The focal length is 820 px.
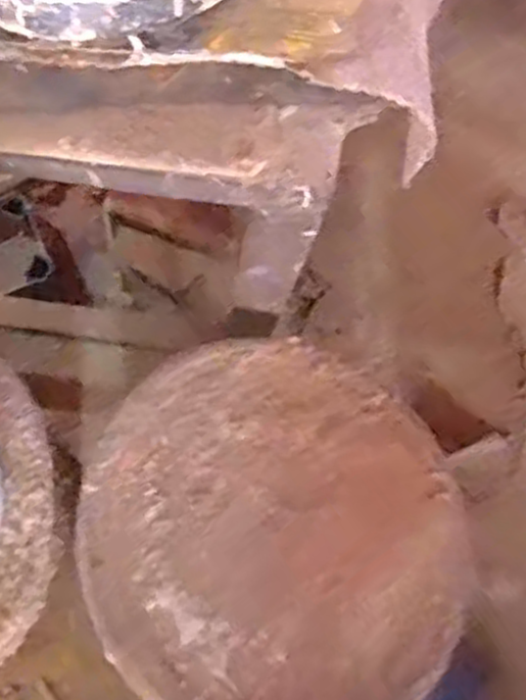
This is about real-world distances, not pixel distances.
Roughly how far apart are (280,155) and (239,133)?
0.03m

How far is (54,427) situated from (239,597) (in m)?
0.48

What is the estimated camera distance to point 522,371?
118.9 centimetres

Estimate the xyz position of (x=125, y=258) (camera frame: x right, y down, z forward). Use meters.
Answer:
(-0.198, -0.130, 1.163)

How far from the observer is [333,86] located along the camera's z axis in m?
0.49

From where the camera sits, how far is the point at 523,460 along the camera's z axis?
1.17 m

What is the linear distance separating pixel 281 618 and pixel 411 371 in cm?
49.4

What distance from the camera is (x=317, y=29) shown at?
490 mm

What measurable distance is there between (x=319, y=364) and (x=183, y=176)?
12.22 inches

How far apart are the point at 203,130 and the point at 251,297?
0.962ft

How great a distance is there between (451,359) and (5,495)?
647mm

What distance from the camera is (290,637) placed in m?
0.75

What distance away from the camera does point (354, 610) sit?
755 mm

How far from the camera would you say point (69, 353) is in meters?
1.16

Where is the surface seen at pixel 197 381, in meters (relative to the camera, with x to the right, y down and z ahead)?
(-0.062, 0.027, 0.779)

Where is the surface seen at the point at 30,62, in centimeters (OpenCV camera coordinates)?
(-14.6, -18.0, 48.1)

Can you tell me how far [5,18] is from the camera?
0.43 m

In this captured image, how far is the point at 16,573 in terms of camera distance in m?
0.74
